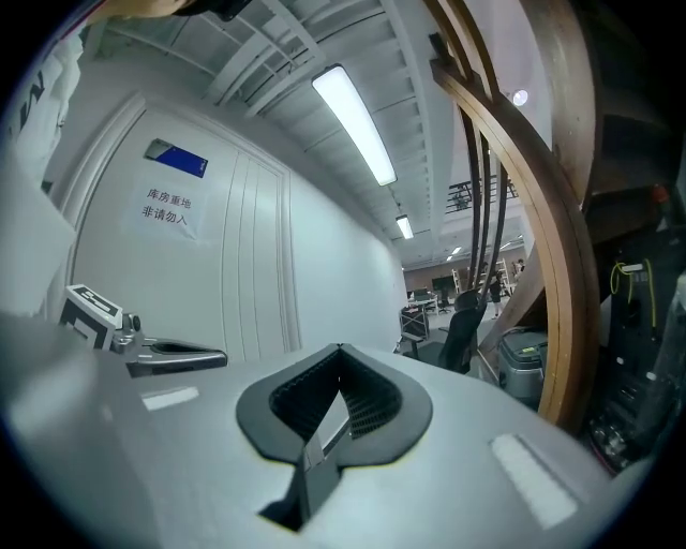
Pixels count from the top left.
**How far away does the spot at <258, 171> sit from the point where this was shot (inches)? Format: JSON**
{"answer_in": 31.5}

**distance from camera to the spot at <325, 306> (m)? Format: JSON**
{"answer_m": 1.110}

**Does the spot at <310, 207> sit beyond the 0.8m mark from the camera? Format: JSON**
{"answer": true}

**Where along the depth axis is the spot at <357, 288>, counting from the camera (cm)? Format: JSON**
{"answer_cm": 162.9}

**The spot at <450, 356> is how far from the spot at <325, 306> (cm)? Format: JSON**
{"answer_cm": 104.1}

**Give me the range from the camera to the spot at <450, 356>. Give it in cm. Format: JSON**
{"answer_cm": 102.0}

